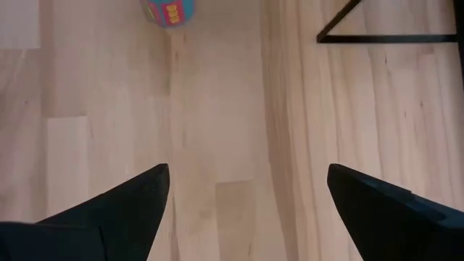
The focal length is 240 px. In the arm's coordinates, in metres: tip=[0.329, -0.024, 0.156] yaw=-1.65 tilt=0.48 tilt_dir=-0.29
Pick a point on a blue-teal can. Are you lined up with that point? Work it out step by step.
Blue-teal can: at (170, 14)
Going straight down, the gripper lands at: (225, 163)
Offset right in the image ≈ -0.063 m
Offset up in the image ≈ 0.160 m
Image right, in the arm's axes = (cos(yaw), sin(yaw)) = (cos(-1.65), sin(-1.65)) = (-0.079, -0.997)
Image up, in the arm's axes = (-sin(yaw), cos(yaw)) = (0.997, -0.079)
Move = offset right × image right + offset up × image up = -0.063 × (-0.079, -0.997) + 0.160 × (0.997, -0.079) = (0.164, 0.050) m
New position = tip + move = (0.329, -0.024) + (0.164, 0.050) = (0.493, 0.026) m
Distance to move = √(0.164² + 0.050²) = 0.171 m
Lined up (within 0.02 m)? 0.171 ≥ 0.02, so no
